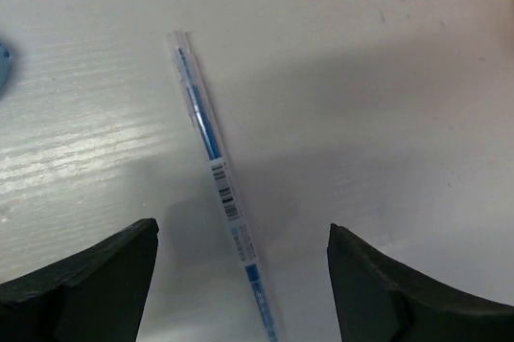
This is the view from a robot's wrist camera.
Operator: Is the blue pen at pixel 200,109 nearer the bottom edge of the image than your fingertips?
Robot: no
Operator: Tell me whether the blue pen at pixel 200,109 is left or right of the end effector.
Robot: left
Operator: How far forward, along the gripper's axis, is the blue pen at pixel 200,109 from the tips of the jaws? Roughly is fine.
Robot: about 0.04 meters
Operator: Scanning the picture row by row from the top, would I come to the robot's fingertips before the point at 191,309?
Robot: yes
